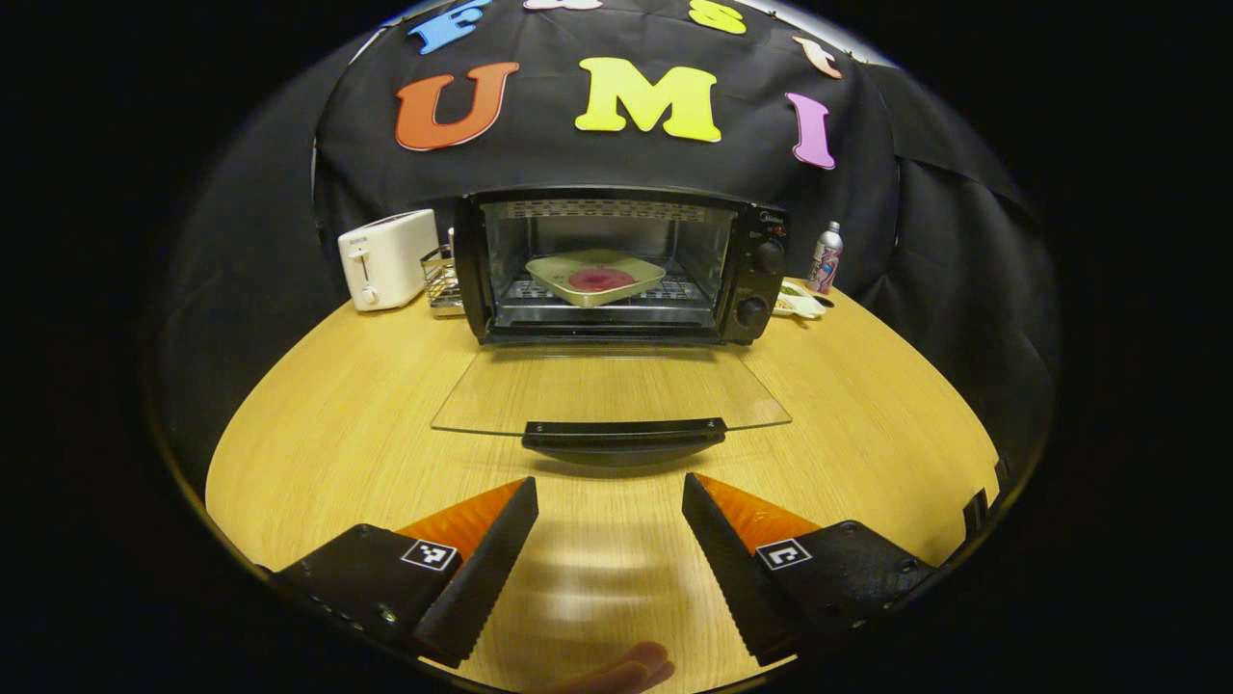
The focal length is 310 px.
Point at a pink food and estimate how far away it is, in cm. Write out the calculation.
Location: (597, 278)
Opposite edges: (568, 280), (634, 280)
Span in pixels = 634 - 568 = 66 px
True span: about 7.8 cm
Distance from the camera = focal length * true span / span in pixels = 310 * 7.8 / 66 = 36.6 cm
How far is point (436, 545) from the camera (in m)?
0.069
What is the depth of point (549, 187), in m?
0.234
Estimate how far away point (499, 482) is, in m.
0.196
